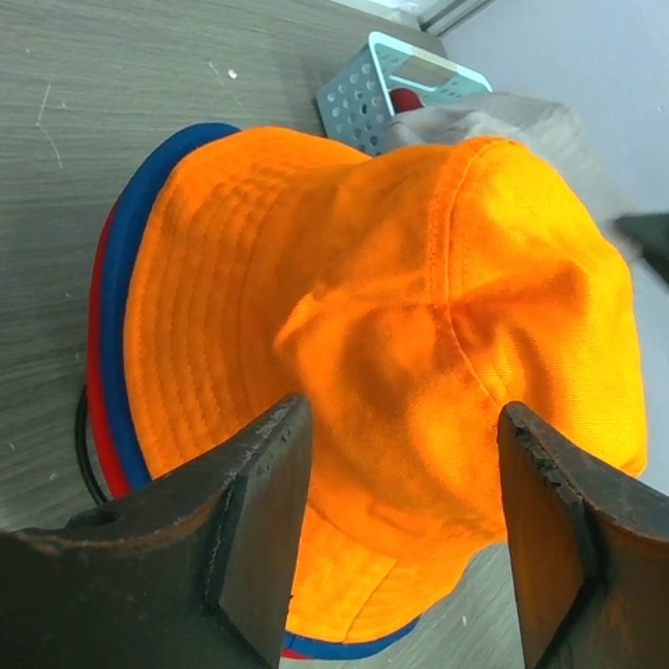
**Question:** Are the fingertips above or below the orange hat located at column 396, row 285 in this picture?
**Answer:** The fingertips appear below the orange hat located at column 396, row 285 in the picture.

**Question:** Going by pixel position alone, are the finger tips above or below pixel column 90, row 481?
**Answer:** The finger tips appear above pixel column 90, row 481 in the image.

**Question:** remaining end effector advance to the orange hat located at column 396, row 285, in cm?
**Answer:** The forward offset of the orange hat located at column 396, row 285 from the gripper's fingertips along the approach axis is 5.5cm.

